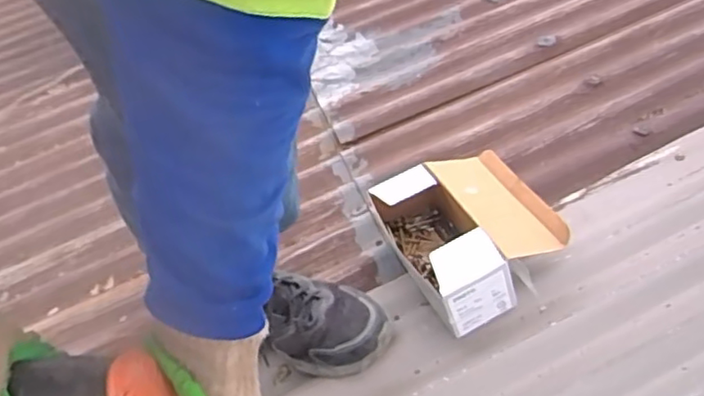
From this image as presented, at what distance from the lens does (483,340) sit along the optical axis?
2.332 feet

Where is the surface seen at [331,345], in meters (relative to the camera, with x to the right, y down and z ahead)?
(-0.021, 0.167, 0.710)

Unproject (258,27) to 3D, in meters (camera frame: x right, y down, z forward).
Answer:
(-0.040, -0.078, 0.307)

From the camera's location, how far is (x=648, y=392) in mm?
576

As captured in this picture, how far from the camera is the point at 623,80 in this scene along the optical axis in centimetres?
98.4

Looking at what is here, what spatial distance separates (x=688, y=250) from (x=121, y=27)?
2.152 feet

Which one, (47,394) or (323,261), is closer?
(47,394)

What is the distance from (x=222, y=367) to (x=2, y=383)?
0.11 metres

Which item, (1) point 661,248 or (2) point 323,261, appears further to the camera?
(2) point 323,261

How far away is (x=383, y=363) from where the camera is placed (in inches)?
27.96

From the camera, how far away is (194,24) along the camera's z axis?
306mm

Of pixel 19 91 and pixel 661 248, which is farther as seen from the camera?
pixel 19 91

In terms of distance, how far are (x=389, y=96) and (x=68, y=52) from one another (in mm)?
953

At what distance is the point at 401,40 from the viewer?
126.8 cm

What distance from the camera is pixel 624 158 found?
856 millimetres

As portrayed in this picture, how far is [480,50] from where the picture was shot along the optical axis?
1.18 m

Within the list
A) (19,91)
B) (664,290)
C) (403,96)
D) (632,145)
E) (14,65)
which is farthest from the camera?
(14,65)

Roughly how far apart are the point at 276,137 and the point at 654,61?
2.880 ft

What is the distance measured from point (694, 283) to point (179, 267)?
1.892ft

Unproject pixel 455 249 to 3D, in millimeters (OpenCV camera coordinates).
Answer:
(115, 58, 682)

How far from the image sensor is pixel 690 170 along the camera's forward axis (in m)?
0.80

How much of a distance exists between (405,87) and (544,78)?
25.4cm

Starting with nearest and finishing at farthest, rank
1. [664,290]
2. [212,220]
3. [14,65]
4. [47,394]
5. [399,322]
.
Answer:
[212,220] → [47,394] → [664,290] → [399,322] → [14,65]
